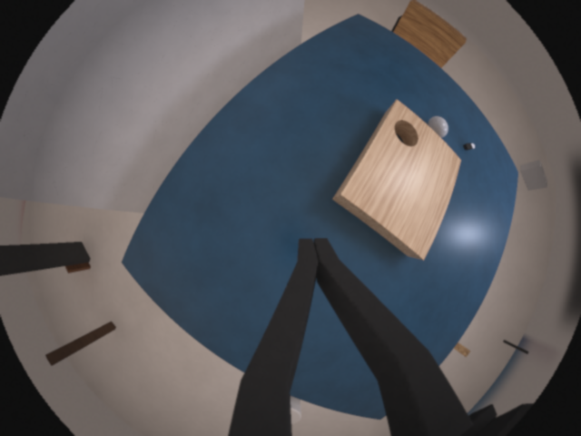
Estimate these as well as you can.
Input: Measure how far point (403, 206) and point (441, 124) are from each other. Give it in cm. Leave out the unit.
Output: 19.3
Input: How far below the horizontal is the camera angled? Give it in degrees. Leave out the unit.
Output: 88
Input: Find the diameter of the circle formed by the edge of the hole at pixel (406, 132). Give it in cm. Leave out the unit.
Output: 4.6
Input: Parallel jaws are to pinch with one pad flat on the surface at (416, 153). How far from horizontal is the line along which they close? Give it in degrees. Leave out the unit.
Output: 90
